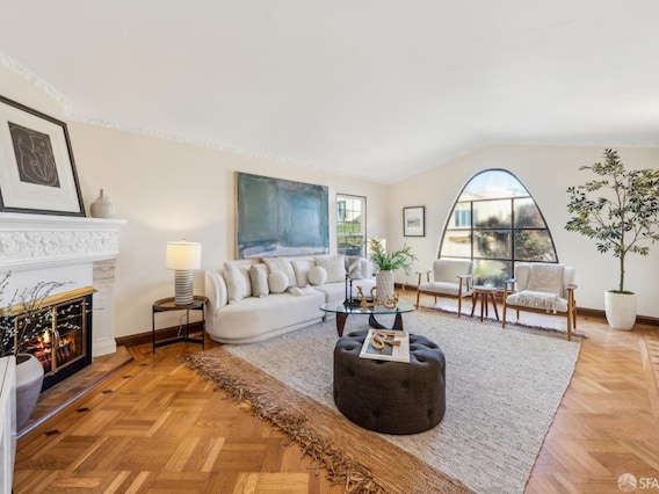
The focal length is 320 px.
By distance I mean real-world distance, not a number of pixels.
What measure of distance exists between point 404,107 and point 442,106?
47 centimetres

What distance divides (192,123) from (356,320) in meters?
3.19

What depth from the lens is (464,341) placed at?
11.7 ft

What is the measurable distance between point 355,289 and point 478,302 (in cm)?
226

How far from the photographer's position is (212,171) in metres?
4.09

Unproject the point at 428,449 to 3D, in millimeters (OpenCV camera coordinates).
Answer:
(558, 1142, 1809)

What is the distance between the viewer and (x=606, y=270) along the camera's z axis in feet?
15.2

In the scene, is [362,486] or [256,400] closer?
[362,486]

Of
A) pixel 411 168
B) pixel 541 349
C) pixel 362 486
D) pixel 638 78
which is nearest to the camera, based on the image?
pixel 362 486

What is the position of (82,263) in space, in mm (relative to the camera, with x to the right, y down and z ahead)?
(-2186, 149, 2795)

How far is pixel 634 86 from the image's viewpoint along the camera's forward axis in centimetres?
287

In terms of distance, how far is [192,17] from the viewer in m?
2.16

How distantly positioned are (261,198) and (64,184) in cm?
230

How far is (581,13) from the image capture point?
83.4 inches

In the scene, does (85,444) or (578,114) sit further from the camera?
(578,114)

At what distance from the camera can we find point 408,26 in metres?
2.42

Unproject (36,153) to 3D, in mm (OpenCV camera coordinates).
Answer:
(-2301, -733, 2471)

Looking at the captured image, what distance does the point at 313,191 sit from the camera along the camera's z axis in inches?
212

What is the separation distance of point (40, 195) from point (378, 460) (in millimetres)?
3026

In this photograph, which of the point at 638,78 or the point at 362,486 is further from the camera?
the point at 638,78

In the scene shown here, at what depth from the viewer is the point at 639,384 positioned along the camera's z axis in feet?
8.57

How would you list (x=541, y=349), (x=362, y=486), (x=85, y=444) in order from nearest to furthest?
(x=362, y=486) → (x=85, y=444) → (x=541, y=349)

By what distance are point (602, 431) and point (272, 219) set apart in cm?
404
